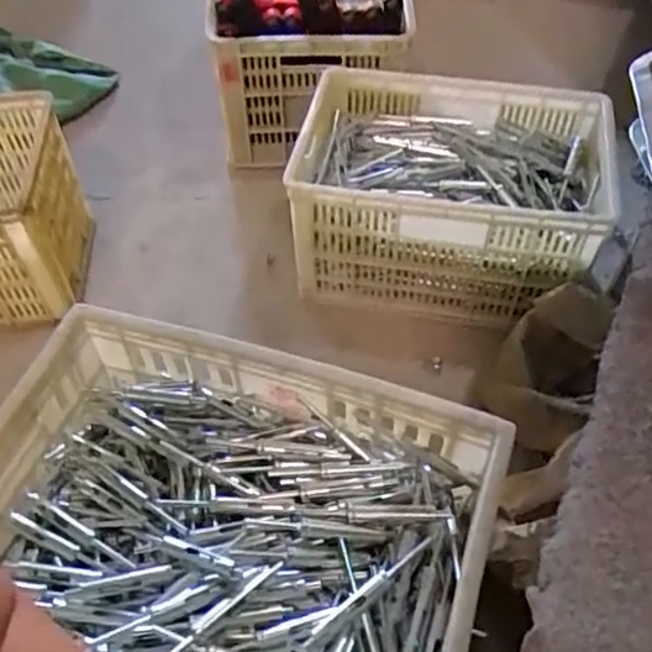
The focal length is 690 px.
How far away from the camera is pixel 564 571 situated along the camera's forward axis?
0.328 metres

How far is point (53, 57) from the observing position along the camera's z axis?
1.361m

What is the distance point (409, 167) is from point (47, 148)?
58.1 centimetres

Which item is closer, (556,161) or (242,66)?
(556,161)

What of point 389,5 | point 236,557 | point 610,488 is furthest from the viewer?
point 389,5

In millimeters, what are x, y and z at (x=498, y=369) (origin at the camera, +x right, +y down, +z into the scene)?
(274, 70, 1097)

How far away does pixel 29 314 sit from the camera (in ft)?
3.543

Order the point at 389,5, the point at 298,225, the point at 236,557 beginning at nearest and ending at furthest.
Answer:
the point at 236,557, the point at 298,225, the point at 389,5

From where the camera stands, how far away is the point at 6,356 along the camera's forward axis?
1107mm

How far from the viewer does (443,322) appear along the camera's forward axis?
1139 mm

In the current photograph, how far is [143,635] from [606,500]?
0.458 meters

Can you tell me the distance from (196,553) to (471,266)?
590 mm

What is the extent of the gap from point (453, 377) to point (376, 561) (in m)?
0.450

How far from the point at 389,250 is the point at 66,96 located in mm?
854

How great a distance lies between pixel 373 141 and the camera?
1.103 meters

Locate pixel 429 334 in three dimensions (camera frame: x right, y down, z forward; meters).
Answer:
(0.175, 0.014, 1.169)

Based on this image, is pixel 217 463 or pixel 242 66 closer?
pixel 217 463

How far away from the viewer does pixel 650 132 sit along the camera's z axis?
431 mm

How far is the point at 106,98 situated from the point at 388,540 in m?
1.148

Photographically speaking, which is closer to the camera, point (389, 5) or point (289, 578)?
point (289, 578)

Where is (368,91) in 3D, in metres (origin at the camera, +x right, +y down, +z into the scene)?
(0.069, -0.380, 1.120)

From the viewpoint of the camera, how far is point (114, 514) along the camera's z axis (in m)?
0.719

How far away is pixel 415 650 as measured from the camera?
0.625m
